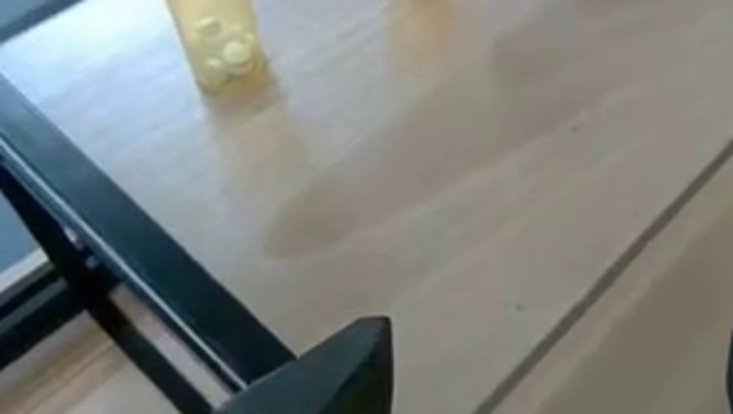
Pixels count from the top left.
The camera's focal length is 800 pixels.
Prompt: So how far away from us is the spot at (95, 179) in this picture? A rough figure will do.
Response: 195 mm.

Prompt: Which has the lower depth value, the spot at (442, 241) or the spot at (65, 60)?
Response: The spot at (442, 241).

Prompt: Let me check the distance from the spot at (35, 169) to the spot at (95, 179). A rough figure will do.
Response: 15 mm.

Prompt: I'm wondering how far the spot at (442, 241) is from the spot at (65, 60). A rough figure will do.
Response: 138 mm.

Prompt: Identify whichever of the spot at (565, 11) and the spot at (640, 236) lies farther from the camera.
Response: The spot at (565, 11).

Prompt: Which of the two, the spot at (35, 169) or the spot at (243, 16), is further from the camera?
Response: The spot at (243, 16).

